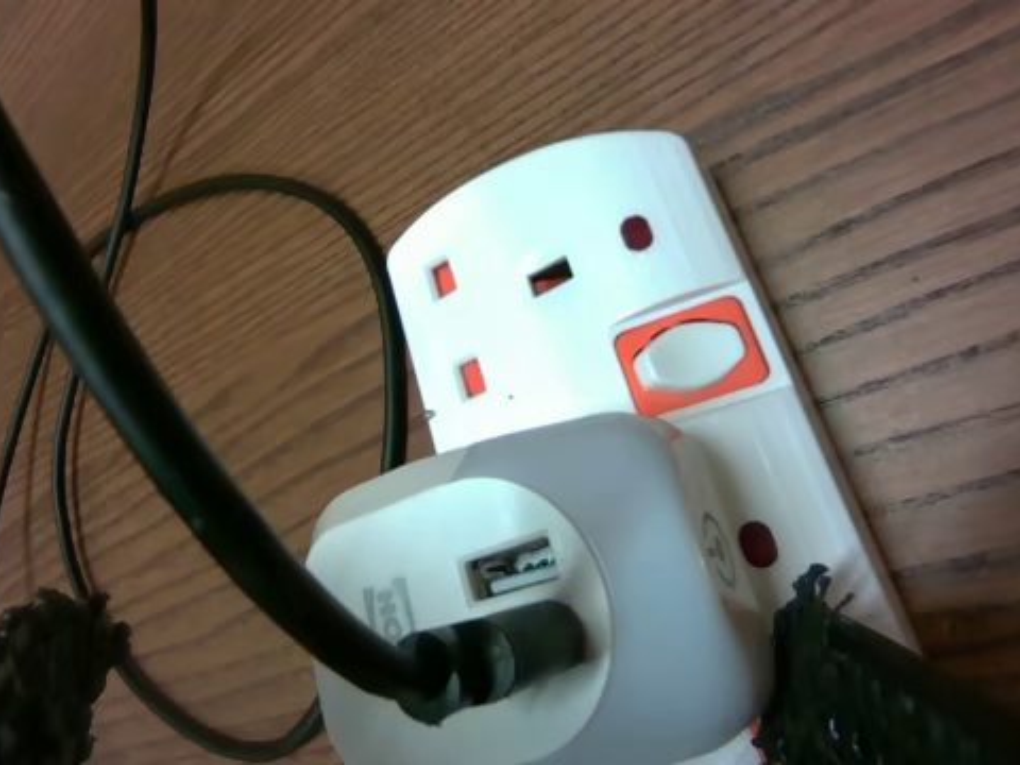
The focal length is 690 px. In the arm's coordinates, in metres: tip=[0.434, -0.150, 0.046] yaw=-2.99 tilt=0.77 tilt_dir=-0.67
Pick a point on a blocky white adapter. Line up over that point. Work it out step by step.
Blocky white adapter: at (534, 574)
Where the gripper would land: (439, 632)
Error right in the picture ≈ 0.015 m
Error up in the picture ≈ 0.009 m
Picture right, in the arm's axes = (cos(yaw), sin(yaw)) = (cos(-2.99), sin(-2.99)) = (-0.989, -0.151)
Picture up, in the arm's axes = (-sin(yaw), cos(yaw)) = (0.151, -0.989)
Move = error right × picture right + error up × picture up = 0.015 × (-0.989, -0.151) + 0.009 × (0.151, -0.989) = (-0.013, -0.011) m
Target = tip + move = (0.434, -0.150) + (-0.013, -0.011) = (0.421, -0.161) m
Length of the move = √((-0.013)² + (-0.011)²) = 0.017 m
Lined up before the move (within 0.02 m)? 0.017 < 0.02, so yes
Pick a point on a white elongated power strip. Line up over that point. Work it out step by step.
White elongated power strip: at (619, 234)
Where the gripper would land: (439, 632)
Error right in the picture ≈ 0.015 m
Error up in the picture ≈ 0.063 m
Picture right, in the arm's axes = (cos(yaw), sin(yaw)) = (cos(-2.99), sin(-2.99)) = (-0.989, -0.151)
Picture up, in the arm's axes = (-sin(yaw), cos(yaw)) = (0.151, -0.989)
Move = error right × picture right + error up × picture up = 0.015 × (-0.989, -0.151) + 0.063 × (0.151, -0.989) = (-0.005, -0.065) m
Target = tip + move = (0.434, -0.150) + (-0.005, -0.065) = (0.429, -0.215) m
Length of the move = √((-0.005)² + (-0.065)²) = 0.065 m
Lined up before the move (within 0.02 m)? 0.065 ≥ 0.02, so no
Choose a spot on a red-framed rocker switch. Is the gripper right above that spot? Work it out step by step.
Red-framed rocker switch: at (691, 355)
Where the gripper would land: (439, 632)
Error right in the picture ≈ 0.026 m
Error up in the picture ≈ 0.040 m
Picture right, in the arm's axes = (cos(yaw), sin(yaw)) = (cos(-2.99), sin(-2.99)) = (-0.989, -0.151)
Picture up, in the arm's axes = (-sin(yaw), cos(yaw)) = (0.151, -0.989)
Move = error right × picture right + error up × picture up = 0.026 × (-0.989, -0.151) + 0.040 × (0.151, -0.989) = (-0.020, -0.043) m
Target = tip + move = (0.434, -0.150) + (-0.020, -0.043) = (0.414, -0.193) m
Length of the move = √((-0.020)² + (-0.043)²) = 0.047 m
Lined up (within 0.02 m)? 0.047 ≥ 0.02, so no
